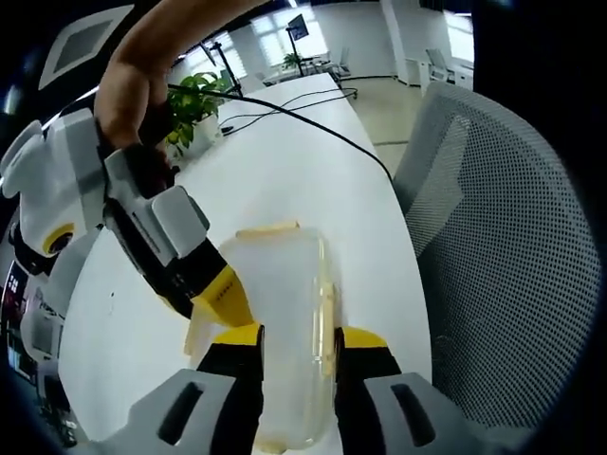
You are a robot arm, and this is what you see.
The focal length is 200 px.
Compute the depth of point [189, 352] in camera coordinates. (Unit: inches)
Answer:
About 7.4 in.
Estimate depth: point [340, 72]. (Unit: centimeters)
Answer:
About 242.2 cm.
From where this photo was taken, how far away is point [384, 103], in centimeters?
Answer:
About 248.7 cm.
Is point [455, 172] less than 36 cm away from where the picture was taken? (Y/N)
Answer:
Y.
